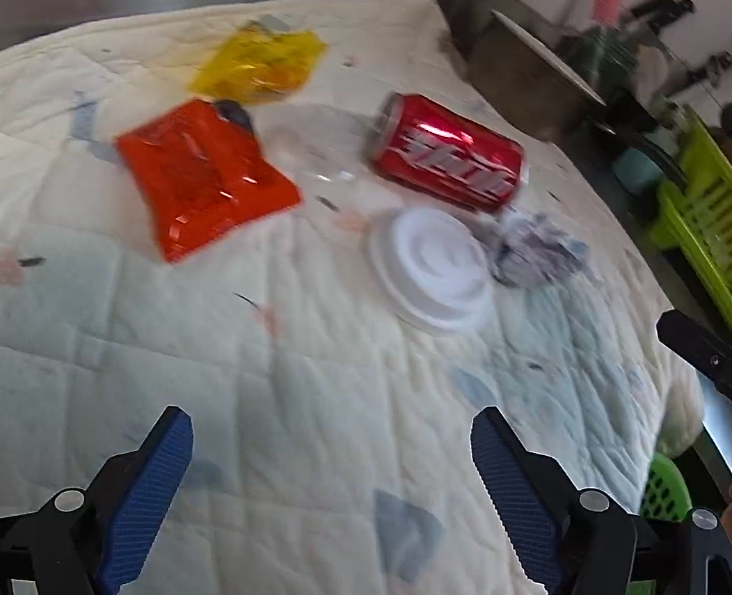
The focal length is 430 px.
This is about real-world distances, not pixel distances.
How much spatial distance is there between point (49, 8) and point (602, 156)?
0.740 metres

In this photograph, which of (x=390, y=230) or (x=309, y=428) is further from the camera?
(x=390, y=230)

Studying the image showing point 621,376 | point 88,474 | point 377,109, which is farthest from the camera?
point 377,109

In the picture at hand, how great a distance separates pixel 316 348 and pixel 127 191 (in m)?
0.142

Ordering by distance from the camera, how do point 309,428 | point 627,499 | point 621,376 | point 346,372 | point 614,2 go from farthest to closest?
point 614,2
point 621,376
point 627,499
point 346,372
point 309,428

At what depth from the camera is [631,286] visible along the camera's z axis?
396 millimetres

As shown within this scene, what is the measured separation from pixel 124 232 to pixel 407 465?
0.634ft

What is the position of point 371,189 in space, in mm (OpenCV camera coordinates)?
(4, -76, 298)

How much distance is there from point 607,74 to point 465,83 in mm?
287

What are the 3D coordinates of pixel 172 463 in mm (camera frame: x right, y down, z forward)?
(-47, 41, 93)

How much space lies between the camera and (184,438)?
10.4 cm

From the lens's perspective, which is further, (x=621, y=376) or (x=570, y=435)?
(x=621, y=376)

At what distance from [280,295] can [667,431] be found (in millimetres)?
482

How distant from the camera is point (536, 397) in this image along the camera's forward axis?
0.265m

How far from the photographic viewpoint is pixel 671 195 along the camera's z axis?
0.489 meters

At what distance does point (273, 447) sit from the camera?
0.603 ft

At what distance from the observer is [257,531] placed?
6.33 inches

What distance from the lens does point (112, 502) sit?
67 millimetres

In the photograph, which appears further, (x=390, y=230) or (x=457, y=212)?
(x=457, y=212)

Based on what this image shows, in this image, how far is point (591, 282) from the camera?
14.48 inches

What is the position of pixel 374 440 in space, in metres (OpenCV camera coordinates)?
(0.005, 0.071, 0.206)

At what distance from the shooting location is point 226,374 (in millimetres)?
192

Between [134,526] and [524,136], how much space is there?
527 millimetres
